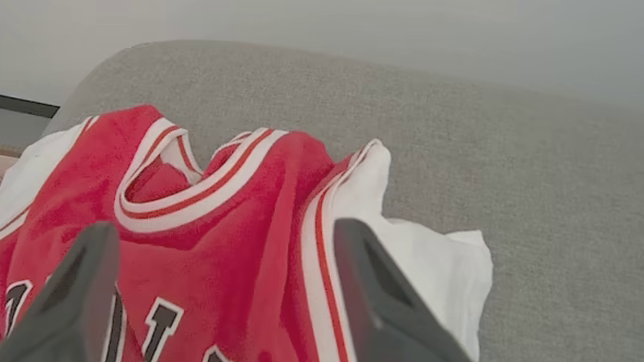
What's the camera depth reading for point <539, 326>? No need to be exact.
Roughly 28 centimetres.
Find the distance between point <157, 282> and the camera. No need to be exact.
22 centimetres from the camera.
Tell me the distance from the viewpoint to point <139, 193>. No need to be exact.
Close to 25 centimetres.
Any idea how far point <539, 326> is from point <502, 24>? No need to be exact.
I get 31 centimetres.
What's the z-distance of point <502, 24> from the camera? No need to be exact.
I'd say 51 centimetres.
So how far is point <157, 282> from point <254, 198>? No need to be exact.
Roughly 6 centimetres in a straight line.
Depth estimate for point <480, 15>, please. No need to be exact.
The camera is 50 centimetres from point <480, 15>.
